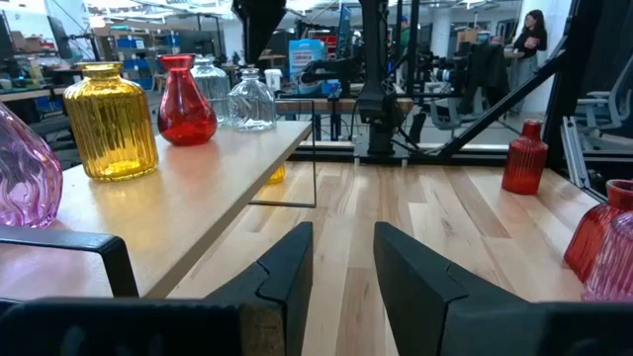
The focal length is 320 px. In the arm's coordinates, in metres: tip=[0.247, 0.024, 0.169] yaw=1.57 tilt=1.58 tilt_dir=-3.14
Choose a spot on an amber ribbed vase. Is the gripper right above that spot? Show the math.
Amber ribbed vase: at (106, 100)
Going straight down, the gripper lands: below the picture
Offset right in the picture ≈ -0.176 m
Offset up in the picture ≈ 0.157 m
Picture right, in the arm's axes = (cos(yaw), sin(yaw)) = (cos(1.57), sin(1.57)) = (0.001, 1.000)
Picture up, in the arm's axes = (-sin(yaw), cos(yaw)) = (-1.000, 0.001)
Move = offset right × picture right + offset up × picture up = -0.176 × (0.001, 1.000) + 0.157 × (-1.000, 0.001) = (-0.157, -0.176) m
New position = tip + move = (0.247, 0.024) + (-0.157, -0.176) = (0.090, -0.152) m
Length of the move = √((-0.157)² + (-0.176)²) = 0.236 m
Lined up (within 0.02 m)? 0.236 ≥ 0.02, so no
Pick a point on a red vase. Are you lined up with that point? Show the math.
Red vase: at (188, 123)
Going straight down, the gripper lands: below the picture
Offset right in the picture ≈ -0.162 m
Offset up in the picture ≈ 0.271 m
Picture right, in the arm's axes = (cos(yaw), sin(yaw)) = (cos(1.57), sin(1.57)) = (0.001, 1.000)
Picture up, in the arm's axes = (-sin(yaw), cos(yaw)) = (-1.000, 0.001)
Move = offset right × picture right + offset up × picture up = -0.162 × (0.001, 1.000) + 0.271 × (-1.000, 0.001) = (-0.271, -0.162) m
New position = tip + move = (0.247, 0.024) + (-0.271, -0.162) = (-0.024, -0.138) m
Length of the move = √((-0.271)² + (-0.162)²) = 0.316 m
Lined up (within 0.02 m)? 0.316 ≥ 0.02, so no
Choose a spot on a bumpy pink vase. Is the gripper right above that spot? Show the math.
Bumpy pink vase: at (30, 164)
Going straight down, the gripper lands: below the picture
Offset right in the picture ≈ -0.179 m
Offset up in the picture ≈ 0.080 m
Picture right, in the arm's axes = (cos(yaw), sin(yaw)) = (cos(1.57), sin(1.57)) = (0.001, 1.000)
Picture up, in the arm's axes = (-sin(yaw), cos(yaw)) = (-1.000, 0.001)
Move = offset right × picture right + offset up × picture up = -0.179 × (0.001, 1.000) + 0.080 × (-1.000, 0.001) = (-0.080, -0.179) m
New position = tip + move = (0.247, 0.024) + (-0.080, -0.179) = (0.167, -0.155) m
Length of the move = √((-0.080)² + (-0.179)²) = 0.196 m
Lined up (within 0.02 m)? 0.196 ≥ 0.02, so no
